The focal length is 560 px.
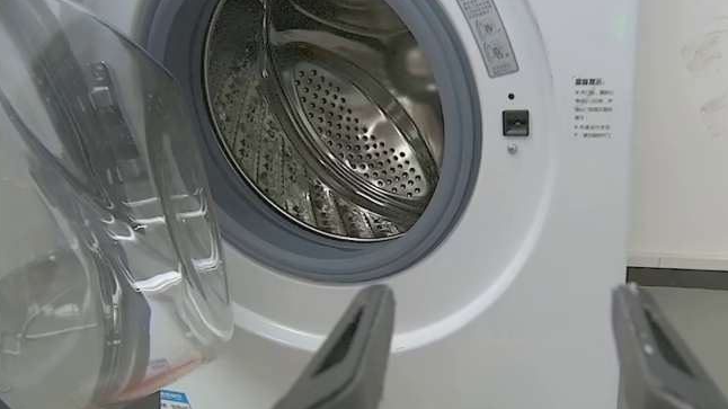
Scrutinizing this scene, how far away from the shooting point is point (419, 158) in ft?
3.019

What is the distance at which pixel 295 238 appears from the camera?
2.122 ft

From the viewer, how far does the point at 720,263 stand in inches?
37.22

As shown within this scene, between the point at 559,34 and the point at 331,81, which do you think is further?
the point at 331,81

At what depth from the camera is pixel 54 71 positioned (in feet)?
1.081

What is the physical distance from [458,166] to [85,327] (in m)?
0.304

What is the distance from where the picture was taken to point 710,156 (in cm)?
90.2

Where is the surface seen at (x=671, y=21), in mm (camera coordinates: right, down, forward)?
(499, -307, 865)

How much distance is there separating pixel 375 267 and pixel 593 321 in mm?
223

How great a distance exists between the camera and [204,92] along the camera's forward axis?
2.193 ft

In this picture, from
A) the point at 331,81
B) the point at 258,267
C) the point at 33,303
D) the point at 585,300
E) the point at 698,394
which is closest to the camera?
the point at 698,394

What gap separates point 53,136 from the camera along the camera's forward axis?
0.322 meters

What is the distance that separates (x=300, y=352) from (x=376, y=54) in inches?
18.72

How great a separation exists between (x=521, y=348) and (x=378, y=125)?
50.4 centimetres

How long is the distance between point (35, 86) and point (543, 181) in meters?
0.344

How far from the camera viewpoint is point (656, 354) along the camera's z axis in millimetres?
80

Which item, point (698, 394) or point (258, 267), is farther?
point (258, 267)

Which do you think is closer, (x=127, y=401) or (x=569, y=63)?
(x=127, y=401)

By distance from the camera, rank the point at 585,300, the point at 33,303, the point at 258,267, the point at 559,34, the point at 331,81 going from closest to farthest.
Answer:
1. the point at 33,303
2. the point at 559,34
3. the point at 585,300
4. the point at 258,267
5. the point at 331,81

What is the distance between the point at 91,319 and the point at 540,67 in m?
0.342

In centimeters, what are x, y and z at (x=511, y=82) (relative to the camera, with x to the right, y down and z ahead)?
(11.9, -10.0, 45.2)

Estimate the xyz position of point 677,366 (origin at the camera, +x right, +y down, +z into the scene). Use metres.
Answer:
(0.048, 0.025, 0.077)

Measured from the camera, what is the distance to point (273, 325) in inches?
25.71
